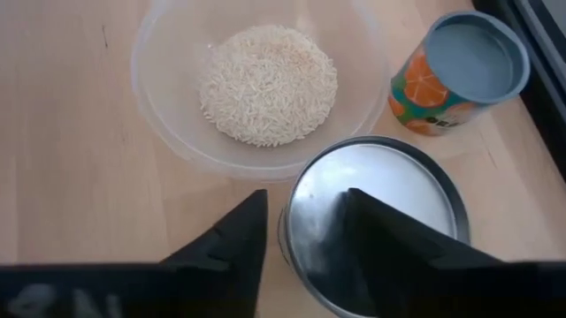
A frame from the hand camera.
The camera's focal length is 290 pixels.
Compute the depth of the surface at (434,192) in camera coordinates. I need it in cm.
10.9

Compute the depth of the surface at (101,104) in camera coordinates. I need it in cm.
21.3

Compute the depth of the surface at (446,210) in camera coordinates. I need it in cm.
10.8

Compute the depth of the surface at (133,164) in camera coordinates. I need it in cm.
20.2

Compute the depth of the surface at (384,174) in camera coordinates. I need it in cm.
11.1

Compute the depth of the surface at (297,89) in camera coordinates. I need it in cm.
20.9

